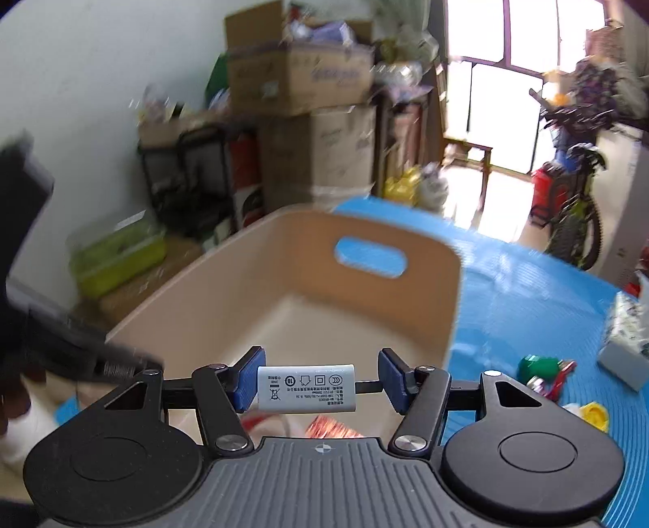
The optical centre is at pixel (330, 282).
**Question:** Taking the camera as the origin, where is the white charger? Express it as x, y, z in inches along x forward, y right, z up.
**Answer:** (4.6, -0.3, -1.6)

**Question:** What is the position of the green bottle expressed in the camera frame? Axes: x forward, y right, z up. Answer in inches.
**Answer:** (10.1, 9.1, -3.4)

